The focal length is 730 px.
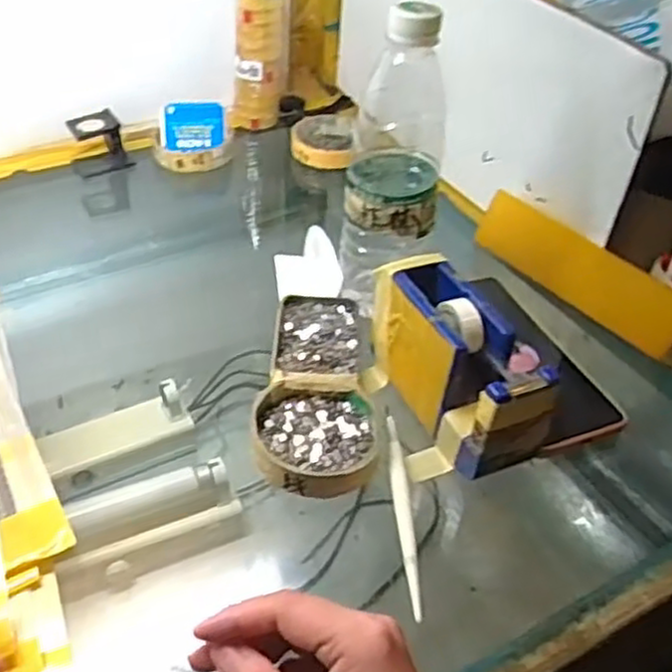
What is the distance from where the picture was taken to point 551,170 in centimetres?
61.3

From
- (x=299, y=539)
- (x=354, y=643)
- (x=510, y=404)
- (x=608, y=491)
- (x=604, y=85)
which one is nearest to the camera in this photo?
(x=354, y=643)

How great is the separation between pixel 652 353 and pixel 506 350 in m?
0.186

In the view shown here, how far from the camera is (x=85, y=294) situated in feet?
2.750

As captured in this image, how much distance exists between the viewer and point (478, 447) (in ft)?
1.422

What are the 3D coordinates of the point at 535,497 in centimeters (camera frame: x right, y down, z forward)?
(18.0, 14.6, 69.3)

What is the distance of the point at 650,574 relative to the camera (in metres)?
0.432

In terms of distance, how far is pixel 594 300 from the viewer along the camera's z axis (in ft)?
1.998

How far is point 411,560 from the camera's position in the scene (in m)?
0.413

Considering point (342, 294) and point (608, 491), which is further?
point (608, 491)

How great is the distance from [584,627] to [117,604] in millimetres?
348

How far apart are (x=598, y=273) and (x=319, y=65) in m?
0.443

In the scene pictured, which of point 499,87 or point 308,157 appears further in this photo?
point 308,157

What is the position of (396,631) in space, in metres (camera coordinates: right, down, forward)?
(0.025, 0.127, 0.325)

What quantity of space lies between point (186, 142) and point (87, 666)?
0.485 meters

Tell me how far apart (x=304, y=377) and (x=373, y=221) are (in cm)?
11.9

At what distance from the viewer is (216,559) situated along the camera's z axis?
0.599 metres

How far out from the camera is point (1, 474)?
0.426 metres

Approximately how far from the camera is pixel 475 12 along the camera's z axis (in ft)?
2.078

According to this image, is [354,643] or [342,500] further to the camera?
[342,500]

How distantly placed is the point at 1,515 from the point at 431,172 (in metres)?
0.360

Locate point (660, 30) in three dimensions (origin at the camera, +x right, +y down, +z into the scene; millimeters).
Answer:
(238, -226, 547)

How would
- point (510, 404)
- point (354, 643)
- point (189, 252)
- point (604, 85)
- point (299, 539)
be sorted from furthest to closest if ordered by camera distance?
1. point (189, 252)
2. point (299, 539)
3. point (604, 85)
4. point (510, 404)
5. point (354, 643)
